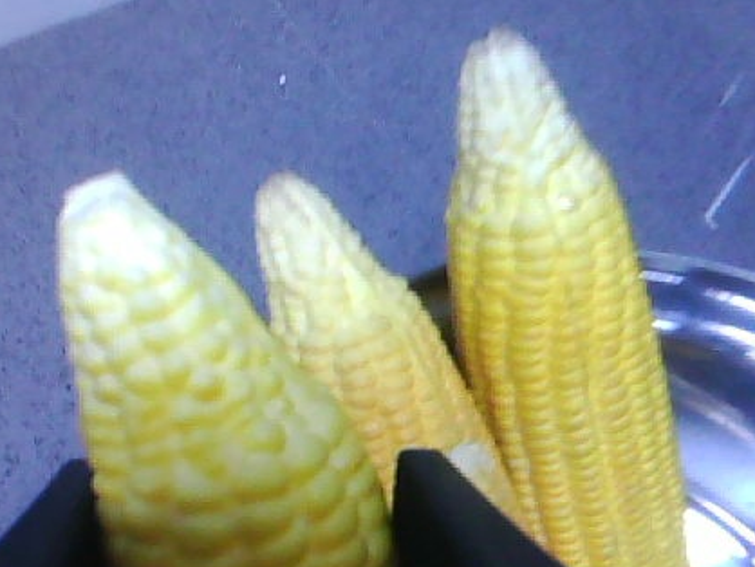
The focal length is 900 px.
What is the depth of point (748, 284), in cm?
24.6
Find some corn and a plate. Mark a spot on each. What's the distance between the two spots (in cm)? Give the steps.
Corn: pixel (244, 513), depth ≈ 9.5 cm
Plate: pixel (754, 347), depth ≈ 24.4 cm
Difference across the image ≈ 13.6 cm
Depth difference = 24.4 - 9.5 = 14.9 cm
Straight-line distance = √(difference across the image² + depth difference²) = √(13.6² + 14.9²) = 20.2 cm
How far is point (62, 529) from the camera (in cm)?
9.7
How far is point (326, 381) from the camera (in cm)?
19.4
